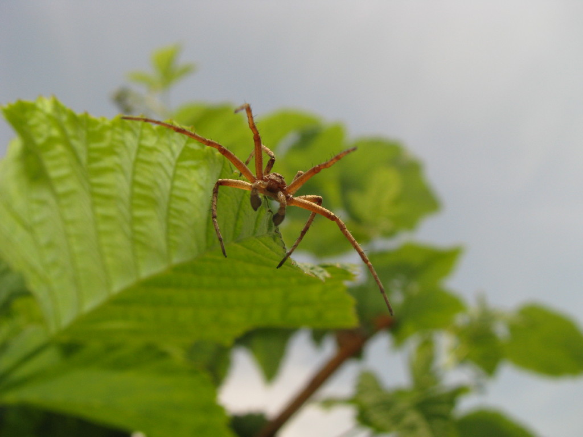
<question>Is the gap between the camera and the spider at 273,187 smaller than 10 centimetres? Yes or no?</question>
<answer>Yes.</answer>
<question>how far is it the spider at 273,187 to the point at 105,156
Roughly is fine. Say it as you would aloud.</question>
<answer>Two centimetres.</answer>
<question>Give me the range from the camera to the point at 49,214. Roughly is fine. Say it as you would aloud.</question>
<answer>Six centimetres.</answer>
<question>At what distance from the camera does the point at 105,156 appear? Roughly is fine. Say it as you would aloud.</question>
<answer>Six centimetres.</answer>
